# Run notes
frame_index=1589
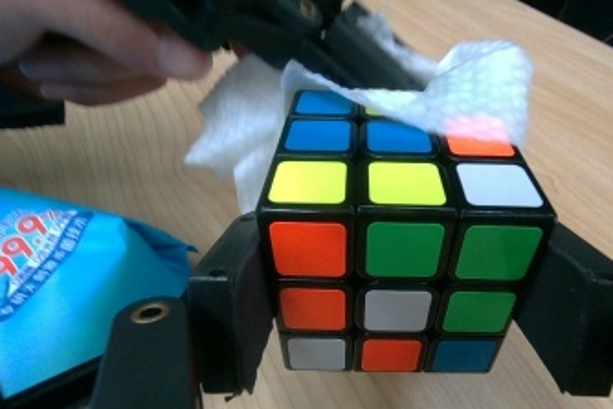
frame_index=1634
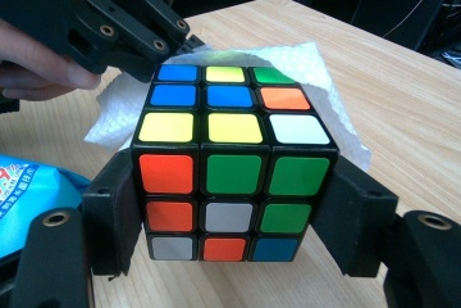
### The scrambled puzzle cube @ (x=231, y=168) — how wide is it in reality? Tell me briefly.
Best guess: 5.5 cm.

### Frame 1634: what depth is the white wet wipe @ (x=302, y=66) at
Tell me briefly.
The depth is 9.6 cm.

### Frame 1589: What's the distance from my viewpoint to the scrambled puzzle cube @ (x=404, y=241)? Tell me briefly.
Approximately 7.7 cm.

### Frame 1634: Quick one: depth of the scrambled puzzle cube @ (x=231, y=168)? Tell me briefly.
Estimated at 7.8 cm.

